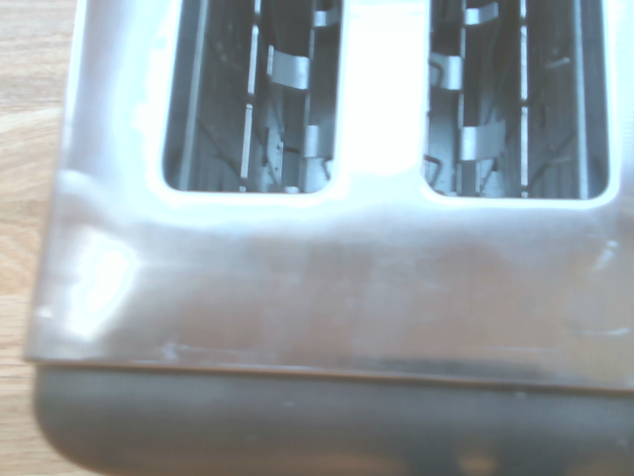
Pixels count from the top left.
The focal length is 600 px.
Where along the depth axis is the point at column 243, row 243, counting from the camera in meters?
Roughly 0.124 m from the viewpoint.

Estimate depth: the point at column 472, row 344. Measure in meters.
Estimated at 0.117 m.

What depth does the camera see the point at column 312, row 184 at in meters?
About 0.215 m from the camera.

Estimate how far the point at column 363, row 342 lies from the point at column 472, row 344 in the physical scene. Measure in meters.
Somewhere around 0.021 m.

How far would I have to move to get from the point at column 154, row 353 to the point at column 65, row 285 in a straight line in meters?
Around 0.025 m, point to point.

I'd like the distance from the camera to the point at column 65, row 285. Measure in meters.
About 0.127 m from the camera.

